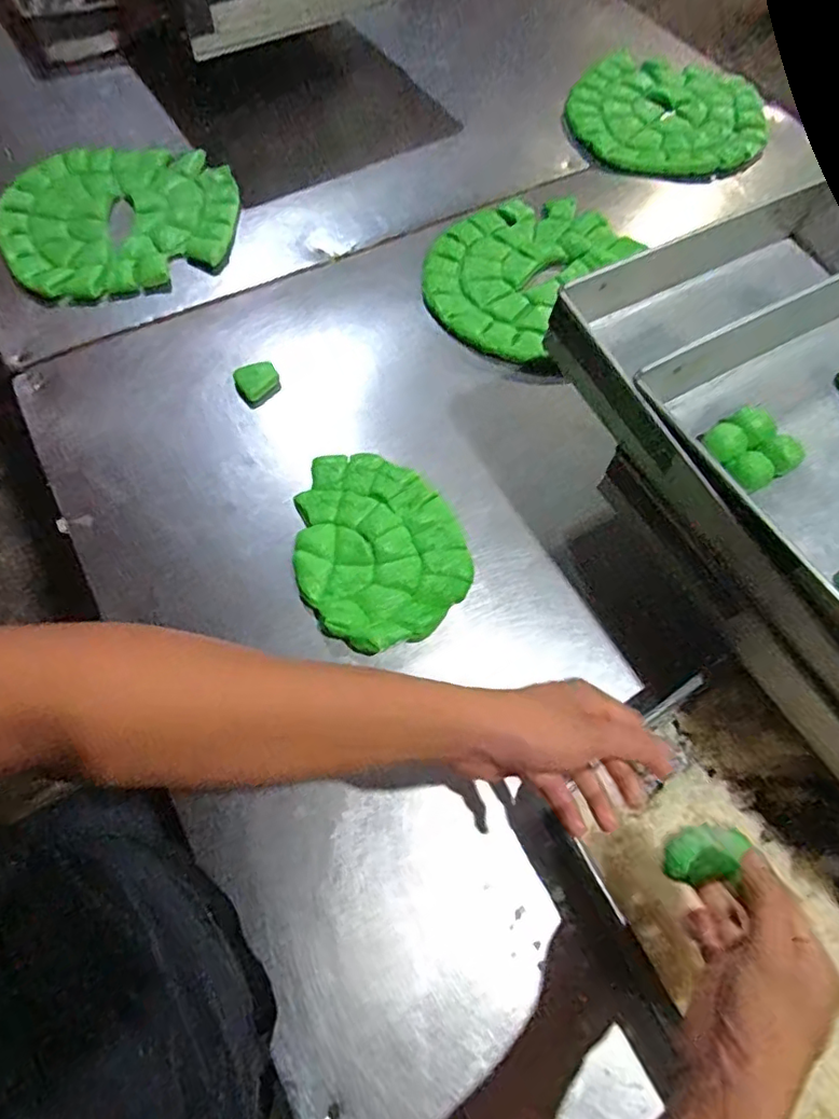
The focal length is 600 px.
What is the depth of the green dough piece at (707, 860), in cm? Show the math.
Endpoints: (664, 847), (751, 847)
True size: about 5.9 cm
Size in pixels = 751 - 664 = 87 px
Depth = focal length * true size / size in pixels = 600 * 5.9 / 87 = 40.7 cm
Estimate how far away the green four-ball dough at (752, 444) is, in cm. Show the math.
Endpoints: (727, 416), (783, 476)
True size: about 6.9 cm
Size in pixels = sqrt((783 - 727)^2 + (476 - 416)^2) = 82 px
Depth = focal length * true size / size in pixels = 600 * 6.9 / 82 = 50.5 cm
